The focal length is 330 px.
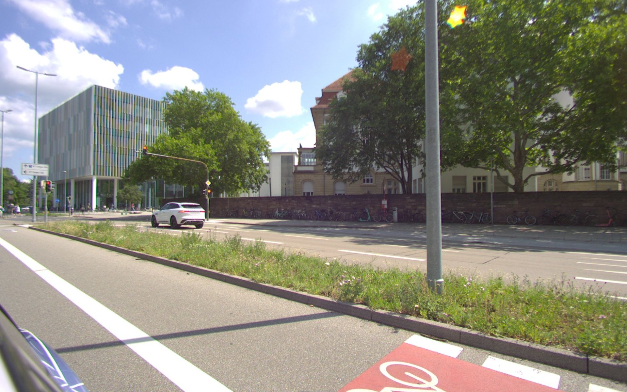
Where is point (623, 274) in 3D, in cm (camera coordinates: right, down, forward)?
(689, 170, 712)

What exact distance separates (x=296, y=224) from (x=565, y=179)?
4235cm

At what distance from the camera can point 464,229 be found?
19.2 m

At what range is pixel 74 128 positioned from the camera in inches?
3149

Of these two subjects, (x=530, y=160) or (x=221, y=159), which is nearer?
(x=530, y=160)

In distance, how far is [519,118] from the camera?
1756 centimetres

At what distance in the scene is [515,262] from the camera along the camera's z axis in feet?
29.0

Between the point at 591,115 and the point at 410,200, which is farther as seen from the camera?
the point at 410,200

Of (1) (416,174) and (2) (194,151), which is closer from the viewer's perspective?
(2) (194,151)

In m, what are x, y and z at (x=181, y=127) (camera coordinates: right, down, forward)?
(-18.25, -9.43, 46.63)

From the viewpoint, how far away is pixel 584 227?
19.4 m

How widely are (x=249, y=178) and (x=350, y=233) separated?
91.9ft

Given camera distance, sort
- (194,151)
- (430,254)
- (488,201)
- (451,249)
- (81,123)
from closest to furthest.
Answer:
(430,254) → (451,249) → (488,201) → (194,151) → (81,123)

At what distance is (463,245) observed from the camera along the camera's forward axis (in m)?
13.4

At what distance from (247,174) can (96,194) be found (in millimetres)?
48848

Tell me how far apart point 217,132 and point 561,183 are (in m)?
48.2

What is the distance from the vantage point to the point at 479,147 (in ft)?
85.3

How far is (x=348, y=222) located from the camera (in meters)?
27.7

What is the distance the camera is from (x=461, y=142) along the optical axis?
19289 millimetres

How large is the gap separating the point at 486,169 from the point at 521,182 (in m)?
7.47

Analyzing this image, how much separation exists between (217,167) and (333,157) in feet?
54.0

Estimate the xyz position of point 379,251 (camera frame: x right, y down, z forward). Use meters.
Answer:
(2.34, 1.82, 10.74)

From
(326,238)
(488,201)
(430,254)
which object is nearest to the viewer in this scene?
(430,254)
